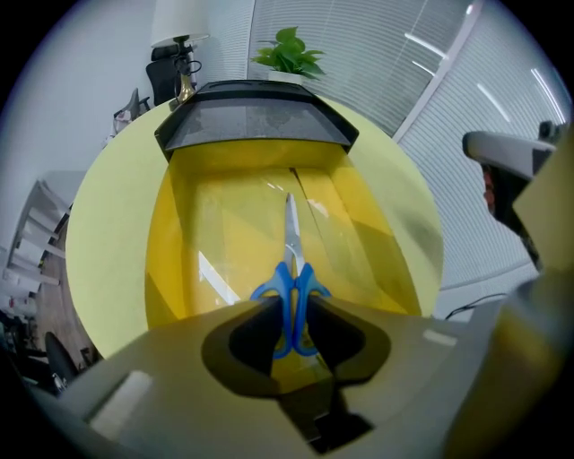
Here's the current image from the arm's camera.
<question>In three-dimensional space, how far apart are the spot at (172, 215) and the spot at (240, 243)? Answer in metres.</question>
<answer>approx 0.068 m</answer>
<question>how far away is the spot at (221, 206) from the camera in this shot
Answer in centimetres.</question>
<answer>About 13.6 cm from the camera.</answer>
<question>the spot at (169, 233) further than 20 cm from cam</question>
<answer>No</answer>
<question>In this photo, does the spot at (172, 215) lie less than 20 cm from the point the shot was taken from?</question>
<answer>Yes</answer>
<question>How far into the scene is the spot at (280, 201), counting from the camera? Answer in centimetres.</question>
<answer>15.2 cm from the camera.</answer>
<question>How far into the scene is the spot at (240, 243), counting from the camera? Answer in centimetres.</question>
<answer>That's 12.5 cm.</answer>
